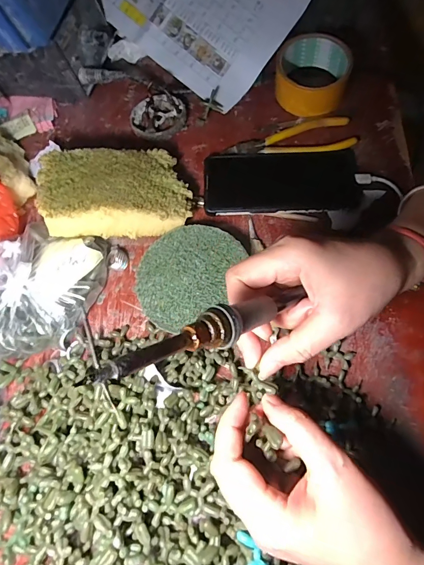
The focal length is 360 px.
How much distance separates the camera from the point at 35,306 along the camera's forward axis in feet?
1.071

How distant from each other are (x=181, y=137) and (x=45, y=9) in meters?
0.187

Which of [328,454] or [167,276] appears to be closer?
[328,454]

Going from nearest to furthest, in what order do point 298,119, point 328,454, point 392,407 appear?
point 328,454, point 392,407, point 298,119

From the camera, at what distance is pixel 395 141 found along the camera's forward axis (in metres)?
0.400

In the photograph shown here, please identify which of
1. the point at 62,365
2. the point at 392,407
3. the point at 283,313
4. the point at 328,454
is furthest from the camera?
the point at 62,365

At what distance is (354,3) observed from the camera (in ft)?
1.443

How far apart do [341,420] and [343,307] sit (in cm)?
12.3

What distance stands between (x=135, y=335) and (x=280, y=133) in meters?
0.283

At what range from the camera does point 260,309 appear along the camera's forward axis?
216mm

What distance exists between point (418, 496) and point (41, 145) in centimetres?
53.0

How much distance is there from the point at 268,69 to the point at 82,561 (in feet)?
1.738

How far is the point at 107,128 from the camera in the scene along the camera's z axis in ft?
1.489

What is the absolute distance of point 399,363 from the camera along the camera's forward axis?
12.53 inches

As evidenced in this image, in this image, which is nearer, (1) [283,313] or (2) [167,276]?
(1) [283,313]

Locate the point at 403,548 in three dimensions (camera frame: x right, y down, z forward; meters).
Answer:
(0.105, 0.144, 0.199)

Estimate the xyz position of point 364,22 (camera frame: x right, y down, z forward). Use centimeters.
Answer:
(21.3, -36.2, 46.2)

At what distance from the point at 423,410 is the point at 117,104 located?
1.603 feet

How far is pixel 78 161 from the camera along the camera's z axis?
0.357m

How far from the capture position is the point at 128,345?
1.131ft

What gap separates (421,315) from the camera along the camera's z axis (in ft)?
1.076

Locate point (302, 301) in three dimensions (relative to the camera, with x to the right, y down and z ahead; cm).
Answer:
(6.4, 1.3, 25.1)

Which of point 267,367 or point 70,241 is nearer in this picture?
point 267,367
